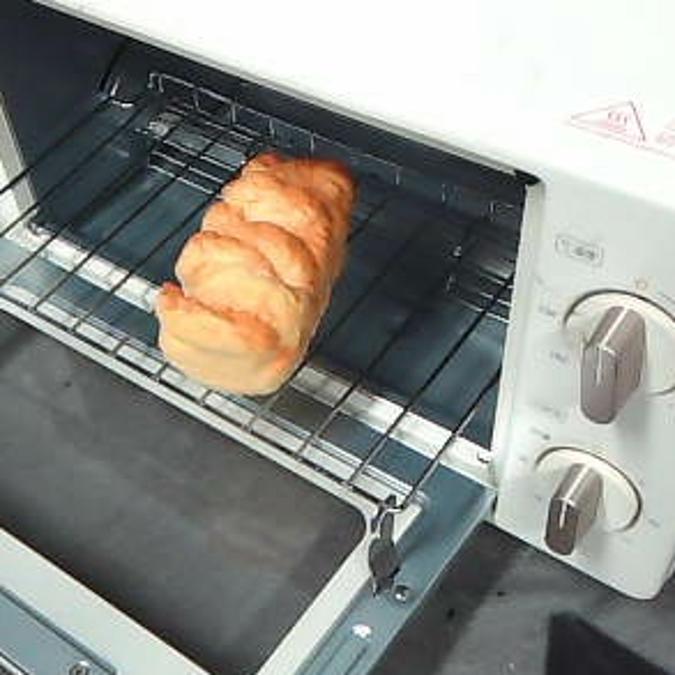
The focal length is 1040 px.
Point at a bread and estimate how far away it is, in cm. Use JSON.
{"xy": [259, 268], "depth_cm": 37.5}
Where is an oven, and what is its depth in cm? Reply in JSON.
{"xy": [597, 261], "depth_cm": 28.6}
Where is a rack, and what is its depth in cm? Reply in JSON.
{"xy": [74, 243], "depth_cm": 51.7}
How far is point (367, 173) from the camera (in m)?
0.505
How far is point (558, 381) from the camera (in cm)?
33.0
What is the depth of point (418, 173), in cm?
49.3
